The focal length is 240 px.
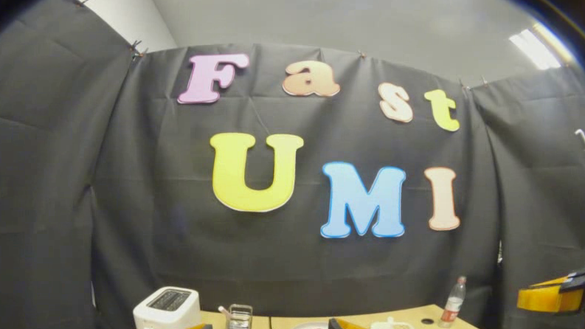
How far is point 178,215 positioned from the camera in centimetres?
77.4

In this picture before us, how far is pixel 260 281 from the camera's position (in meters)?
0.754

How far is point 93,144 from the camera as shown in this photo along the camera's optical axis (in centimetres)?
72.0

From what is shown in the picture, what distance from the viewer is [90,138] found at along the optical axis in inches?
27.60

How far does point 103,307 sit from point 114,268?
0.256 meters

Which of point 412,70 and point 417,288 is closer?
point 417,288

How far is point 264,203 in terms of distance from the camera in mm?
824

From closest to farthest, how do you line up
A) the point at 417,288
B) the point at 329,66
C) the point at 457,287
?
the point at 457,287 → the point at 417,288 → the point at 329,66

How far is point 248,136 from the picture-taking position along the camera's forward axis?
2.868ft

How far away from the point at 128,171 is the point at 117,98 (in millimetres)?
442

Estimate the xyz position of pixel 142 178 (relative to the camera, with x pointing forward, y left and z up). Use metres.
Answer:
(0.785, 0.580, -0.034)

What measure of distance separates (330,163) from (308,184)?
12.7 cm

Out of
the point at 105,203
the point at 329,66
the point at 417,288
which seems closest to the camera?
the point at 105,203

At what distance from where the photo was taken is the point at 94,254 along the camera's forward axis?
62.8cm

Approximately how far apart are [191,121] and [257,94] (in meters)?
0.296

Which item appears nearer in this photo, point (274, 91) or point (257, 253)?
point (257, 253)

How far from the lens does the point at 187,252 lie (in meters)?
0.742

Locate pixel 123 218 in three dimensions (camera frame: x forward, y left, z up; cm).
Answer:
(71.9, 65.1, -20.6)

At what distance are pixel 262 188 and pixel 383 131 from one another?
580 mm

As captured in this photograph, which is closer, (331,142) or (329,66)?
(331,142)

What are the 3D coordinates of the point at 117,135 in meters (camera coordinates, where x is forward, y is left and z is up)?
(0.806, 0.731, 0.185)

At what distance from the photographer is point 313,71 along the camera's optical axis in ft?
3.292

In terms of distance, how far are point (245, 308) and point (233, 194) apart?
0.455 m
